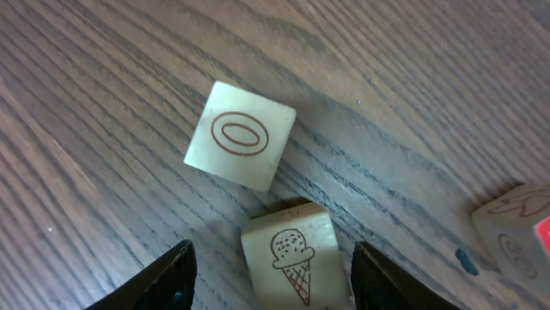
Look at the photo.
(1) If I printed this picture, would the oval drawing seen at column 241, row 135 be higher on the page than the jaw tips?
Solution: Yes.
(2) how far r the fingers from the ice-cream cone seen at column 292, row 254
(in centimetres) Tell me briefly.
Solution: Estimated at 0.9 centimetres.
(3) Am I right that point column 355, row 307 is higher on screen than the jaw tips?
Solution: No.
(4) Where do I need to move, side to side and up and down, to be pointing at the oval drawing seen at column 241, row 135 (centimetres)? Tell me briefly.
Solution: 1.0 centimetres to the left and 3.8 centimetres up.
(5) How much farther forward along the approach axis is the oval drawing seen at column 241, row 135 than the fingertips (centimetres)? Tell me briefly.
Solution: Roughly 1.4 centimetres.
